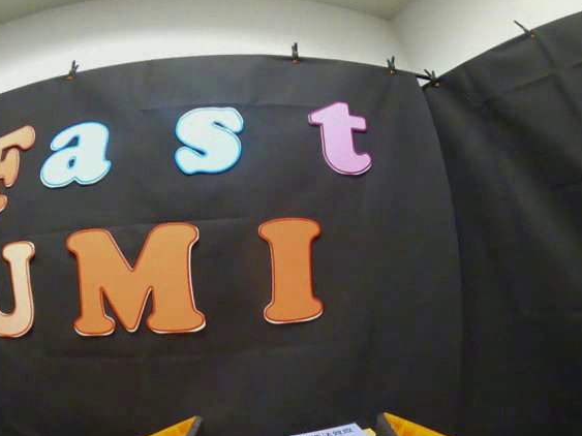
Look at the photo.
If I'm looking through this camera, how far away is the spot at x=412, y=339? 88.4 cm.
Quick sanity check: the spot at x=172, y=246 more than 30 cm out from the camera? Yes.
Quick check: how far is the spot at x=153, y=112 from the spot at x=160, y=374? 85.4 cm.
Would you say the spot at x=280, y=274 lies more than 100 cm from where the camera is? No.
